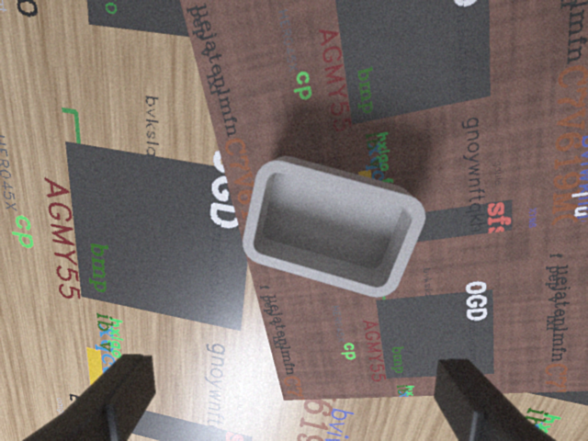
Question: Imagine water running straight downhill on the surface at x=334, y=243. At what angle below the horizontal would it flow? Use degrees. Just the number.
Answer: 0

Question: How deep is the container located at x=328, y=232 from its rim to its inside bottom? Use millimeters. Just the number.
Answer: 21

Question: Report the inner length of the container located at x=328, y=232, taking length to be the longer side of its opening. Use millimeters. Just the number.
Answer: 69

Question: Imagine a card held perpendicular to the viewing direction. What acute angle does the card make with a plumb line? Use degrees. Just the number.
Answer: 71

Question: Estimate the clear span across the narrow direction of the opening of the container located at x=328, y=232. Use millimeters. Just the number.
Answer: 43

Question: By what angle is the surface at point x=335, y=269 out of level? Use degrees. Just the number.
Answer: 90

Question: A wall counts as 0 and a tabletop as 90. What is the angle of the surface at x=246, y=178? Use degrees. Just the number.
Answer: 90

